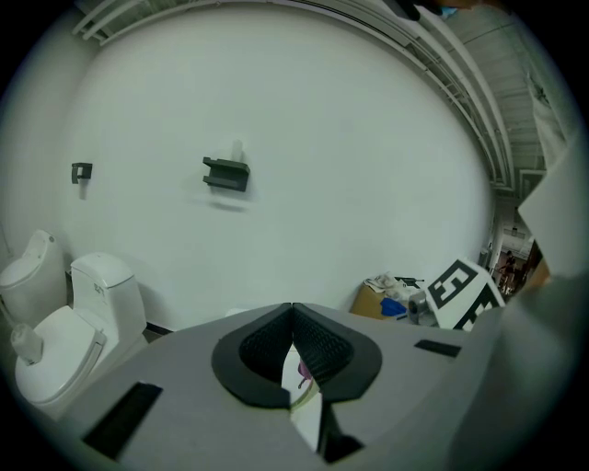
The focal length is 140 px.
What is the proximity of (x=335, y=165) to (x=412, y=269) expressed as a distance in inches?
36.65

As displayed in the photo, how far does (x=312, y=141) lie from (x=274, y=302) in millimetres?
815

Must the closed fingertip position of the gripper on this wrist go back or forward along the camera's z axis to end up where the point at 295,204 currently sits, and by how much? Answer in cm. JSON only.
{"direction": "forward", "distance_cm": 48.8}

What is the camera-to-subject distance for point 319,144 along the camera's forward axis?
1.796 feet

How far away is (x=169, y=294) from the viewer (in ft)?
1.969

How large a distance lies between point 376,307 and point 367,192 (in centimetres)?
59.7

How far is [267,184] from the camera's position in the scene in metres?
0.560

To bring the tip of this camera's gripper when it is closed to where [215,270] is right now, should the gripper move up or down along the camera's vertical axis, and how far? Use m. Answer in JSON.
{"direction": "down", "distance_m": 0.117}

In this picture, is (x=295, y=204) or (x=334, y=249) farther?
(x=334, y=249)

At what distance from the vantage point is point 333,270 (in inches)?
27.86

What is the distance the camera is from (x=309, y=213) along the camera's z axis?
0.616 m

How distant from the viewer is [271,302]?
69.9 cm

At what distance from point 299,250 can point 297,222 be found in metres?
0.137

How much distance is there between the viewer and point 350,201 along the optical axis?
630 millimetres

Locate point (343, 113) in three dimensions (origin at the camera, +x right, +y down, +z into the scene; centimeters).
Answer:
(24.3, -59.7, 52.3)

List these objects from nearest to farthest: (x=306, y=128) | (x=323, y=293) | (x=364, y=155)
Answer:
1. (x=306, y=128)
2. (x=364, y=155)
3. (x=323, y=293)

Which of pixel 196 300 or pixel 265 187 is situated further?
pixel 196 300

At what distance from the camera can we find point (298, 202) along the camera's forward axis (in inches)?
23.53

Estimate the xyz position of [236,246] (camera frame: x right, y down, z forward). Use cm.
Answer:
(-26.3, 5.0, 60.3)

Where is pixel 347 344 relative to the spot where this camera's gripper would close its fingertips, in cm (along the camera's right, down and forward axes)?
(1.7, -0.3, -5.8)

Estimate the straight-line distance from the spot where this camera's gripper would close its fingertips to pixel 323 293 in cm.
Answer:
70.1

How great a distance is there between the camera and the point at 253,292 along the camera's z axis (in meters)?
0.669

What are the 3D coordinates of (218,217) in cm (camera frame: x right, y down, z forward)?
(-32.9, -8.1, 56.1)

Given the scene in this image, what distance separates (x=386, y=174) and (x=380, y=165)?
2.50 inches

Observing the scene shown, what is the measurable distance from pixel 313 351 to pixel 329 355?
0.017m

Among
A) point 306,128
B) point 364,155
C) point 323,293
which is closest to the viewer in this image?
point 306,128

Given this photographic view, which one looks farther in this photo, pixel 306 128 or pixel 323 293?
pixel 323 293
